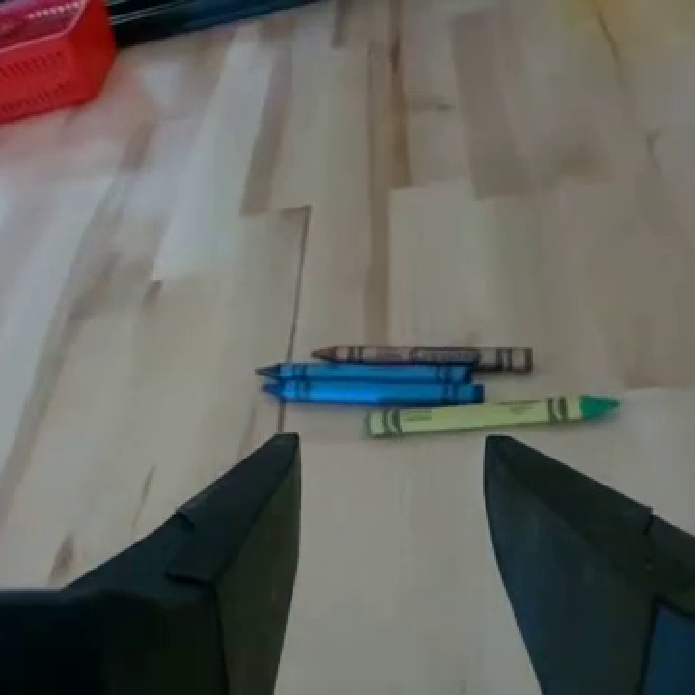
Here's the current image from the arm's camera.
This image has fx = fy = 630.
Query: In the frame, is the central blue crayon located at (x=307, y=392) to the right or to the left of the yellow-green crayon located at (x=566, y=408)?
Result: left
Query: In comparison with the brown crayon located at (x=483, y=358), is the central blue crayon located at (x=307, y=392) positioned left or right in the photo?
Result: left
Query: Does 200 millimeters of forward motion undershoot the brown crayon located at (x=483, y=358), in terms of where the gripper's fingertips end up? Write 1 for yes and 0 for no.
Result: 0
